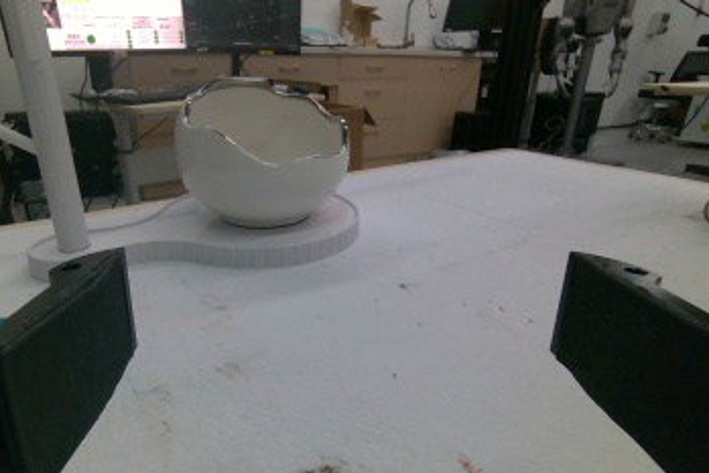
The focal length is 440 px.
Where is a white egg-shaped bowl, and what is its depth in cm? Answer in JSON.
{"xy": [261, 141], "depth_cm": 38.3}
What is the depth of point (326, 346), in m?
0.22
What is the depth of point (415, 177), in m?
0.54
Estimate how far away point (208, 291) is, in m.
0.28
